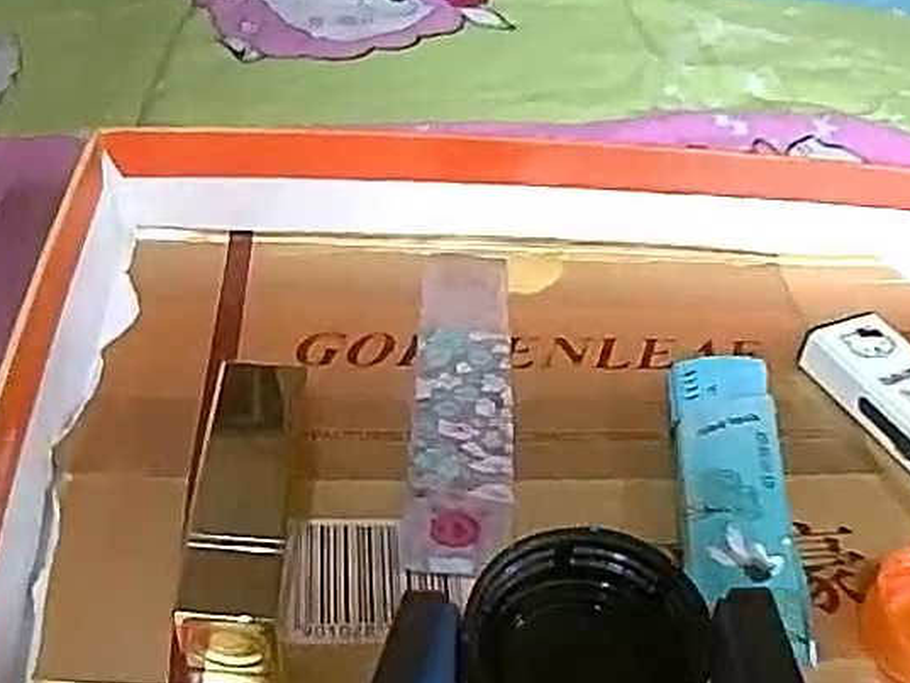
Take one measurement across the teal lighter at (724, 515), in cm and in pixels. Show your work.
Actual span ~ 2.3 cm
Edges: (679, 524), (788, 504)
Span in the image = sqrt((788 - 679)**2 + (524 - 504)**2) = 111 px
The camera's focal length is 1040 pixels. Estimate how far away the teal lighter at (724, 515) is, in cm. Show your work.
Depth = focal length * actual span / span in the image = 1040 * 2.3 / 111 = 21.5 cm
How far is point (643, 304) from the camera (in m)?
0.267
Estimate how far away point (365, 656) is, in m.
0.178
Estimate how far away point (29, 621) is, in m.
0.166
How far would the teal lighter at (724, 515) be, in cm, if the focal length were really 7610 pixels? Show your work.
Depth = focal length * actual span / span in the image = 7610 * 2.3 / 111 = 157.7 cm
